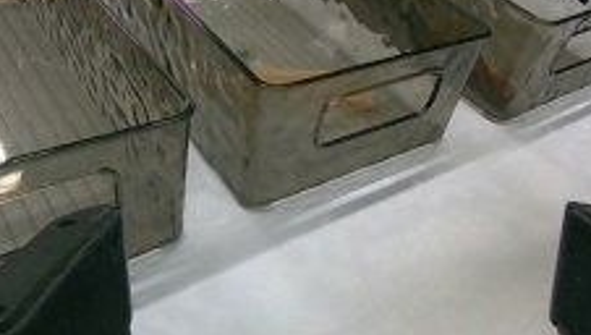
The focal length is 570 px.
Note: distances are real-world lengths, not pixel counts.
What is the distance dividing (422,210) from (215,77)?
0.435 ft

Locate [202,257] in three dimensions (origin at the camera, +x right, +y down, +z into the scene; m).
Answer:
(-0.043, 0.042, 0.263)

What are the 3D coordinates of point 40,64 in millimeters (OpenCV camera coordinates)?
(-156, -63, 349)

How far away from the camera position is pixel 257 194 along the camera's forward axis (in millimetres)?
284

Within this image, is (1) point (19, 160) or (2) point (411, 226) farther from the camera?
(2) point (411, 226)

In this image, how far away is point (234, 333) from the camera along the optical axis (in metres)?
0.235

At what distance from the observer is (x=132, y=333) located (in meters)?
0.230

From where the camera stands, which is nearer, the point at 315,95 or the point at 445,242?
the point at 315,95

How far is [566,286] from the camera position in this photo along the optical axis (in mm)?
89

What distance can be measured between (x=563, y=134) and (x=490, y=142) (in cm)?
6.3

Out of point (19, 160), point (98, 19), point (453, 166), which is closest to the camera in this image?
point (19, 160)

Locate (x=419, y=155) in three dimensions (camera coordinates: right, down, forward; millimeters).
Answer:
(76, -7, 347)

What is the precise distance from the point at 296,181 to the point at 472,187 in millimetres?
110

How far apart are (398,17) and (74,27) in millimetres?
196

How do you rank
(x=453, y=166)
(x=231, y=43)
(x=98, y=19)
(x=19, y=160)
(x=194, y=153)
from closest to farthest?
(x=19, y=160), (x=98, y=19), (x=194, y=153), (x=453, y=166), (x=231, y=43)

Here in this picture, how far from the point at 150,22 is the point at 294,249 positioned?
0.152m

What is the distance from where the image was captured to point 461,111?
392 millimetres

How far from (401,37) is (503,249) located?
15.2 centimetres

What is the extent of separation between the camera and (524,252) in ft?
0.981

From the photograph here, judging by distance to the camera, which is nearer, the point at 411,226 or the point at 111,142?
the point at 111,142

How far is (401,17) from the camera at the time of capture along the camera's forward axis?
1.196 feet

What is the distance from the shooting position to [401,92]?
0.379 metres

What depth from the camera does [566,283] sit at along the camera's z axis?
0.293 feet
